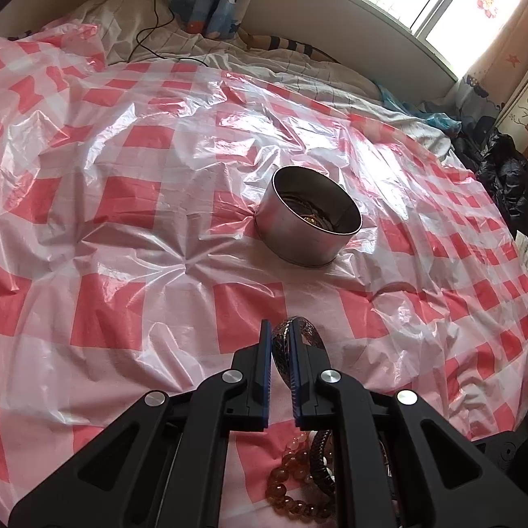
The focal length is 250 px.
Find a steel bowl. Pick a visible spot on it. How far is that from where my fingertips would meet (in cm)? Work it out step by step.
Where the fingertips would meet: at (275, 330), depth ≈ 13.1 cm
Steel bowl: at (308, 202), depth ≈ 28.6 cm
Forward = object depth − fingertip depth = 28.6 − 13.1 = 15.5 cm
Right of the fingertips ≈ 3.8 cm
Down from the fingertips ≈ -10.8 cm
Total distance = √(forward² + right² + down²) = √(15.5² + 3.8² + (-10.8)²) = 19.3 cm
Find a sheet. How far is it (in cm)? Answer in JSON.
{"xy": [114, 270], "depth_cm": 16.1}
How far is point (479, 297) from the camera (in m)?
0.336
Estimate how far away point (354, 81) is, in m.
0.763
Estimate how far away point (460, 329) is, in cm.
27.4
